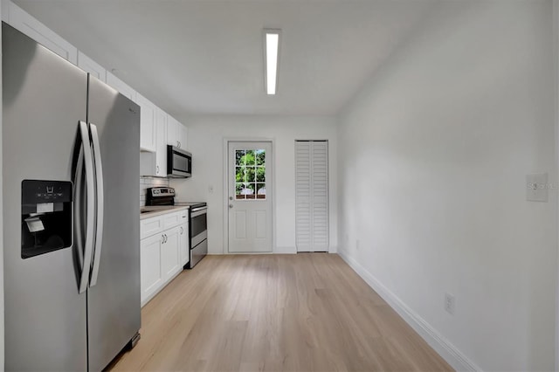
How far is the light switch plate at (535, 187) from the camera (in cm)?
110.9
